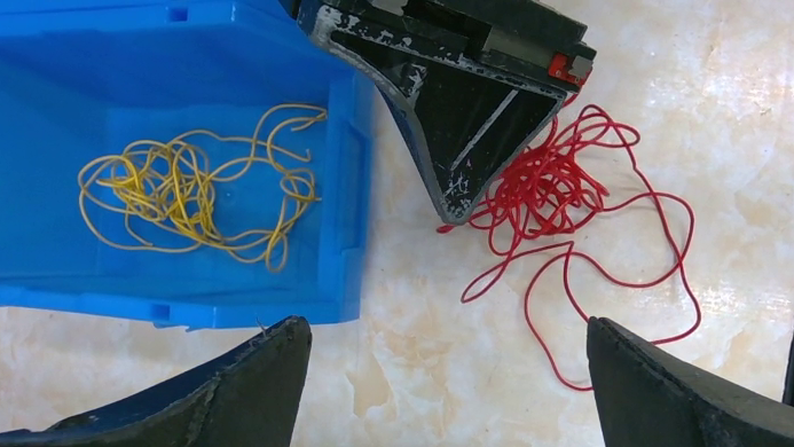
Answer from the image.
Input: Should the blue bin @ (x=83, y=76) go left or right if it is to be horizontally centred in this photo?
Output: right
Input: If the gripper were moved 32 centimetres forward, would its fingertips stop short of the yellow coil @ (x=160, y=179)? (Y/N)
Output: N.
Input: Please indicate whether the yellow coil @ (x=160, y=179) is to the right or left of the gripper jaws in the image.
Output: left
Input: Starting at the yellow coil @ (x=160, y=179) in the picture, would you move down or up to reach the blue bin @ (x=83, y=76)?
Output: up
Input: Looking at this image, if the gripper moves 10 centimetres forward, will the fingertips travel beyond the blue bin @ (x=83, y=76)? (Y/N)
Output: N.
